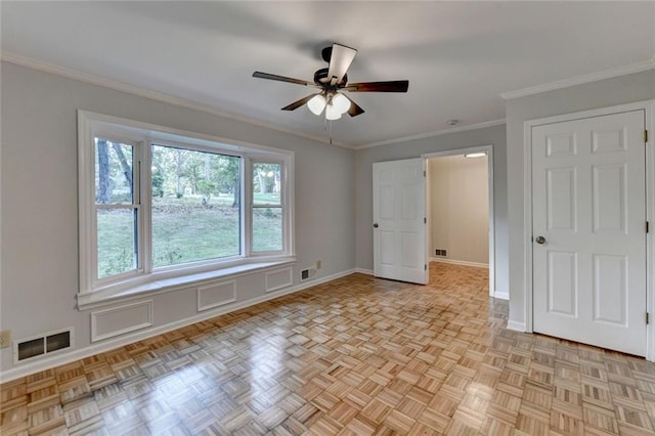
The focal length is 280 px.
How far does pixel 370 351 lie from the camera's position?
2449 mm

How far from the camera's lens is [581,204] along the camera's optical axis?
2521mm

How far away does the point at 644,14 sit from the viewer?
168cm

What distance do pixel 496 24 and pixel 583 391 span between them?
2.49 metres

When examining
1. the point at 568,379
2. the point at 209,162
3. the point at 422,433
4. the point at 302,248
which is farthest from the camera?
the point at 302,248

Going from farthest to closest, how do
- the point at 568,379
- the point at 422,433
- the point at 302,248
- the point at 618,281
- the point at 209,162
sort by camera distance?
the point at 302,248
the point at 209,162
the point at 618,281
the point at 568,379
the point at 422,433

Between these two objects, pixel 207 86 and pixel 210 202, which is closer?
pixel 207 86

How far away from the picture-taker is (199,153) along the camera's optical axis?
346 cm

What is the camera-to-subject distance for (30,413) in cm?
172

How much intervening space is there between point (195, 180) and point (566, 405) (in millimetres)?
3889

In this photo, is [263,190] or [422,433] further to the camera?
[263,190]

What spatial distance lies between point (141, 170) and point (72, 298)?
4.35 feet

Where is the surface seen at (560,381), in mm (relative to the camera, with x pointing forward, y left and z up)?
(2008, -1667, -1168)

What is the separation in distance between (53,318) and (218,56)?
8.07 ft

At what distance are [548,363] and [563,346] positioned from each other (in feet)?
1.48

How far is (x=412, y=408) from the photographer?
5.76ft

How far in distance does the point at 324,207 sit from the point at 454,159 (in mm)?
3215

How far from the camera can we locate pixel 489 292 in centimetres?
400

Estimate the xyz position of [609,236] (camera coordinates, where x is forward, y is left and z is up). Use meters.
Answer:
(2.42, -2.43, -0.16)

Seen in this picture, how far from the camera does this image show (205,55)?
213 centimetres

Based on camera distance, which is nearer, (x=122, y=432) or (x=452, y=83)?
(x=122, y=432)

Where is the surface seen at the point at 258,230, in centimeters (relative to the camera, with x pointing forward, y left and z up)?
(400, 99, -18)

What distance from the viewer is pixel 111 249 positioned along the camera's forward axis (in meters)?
2.71
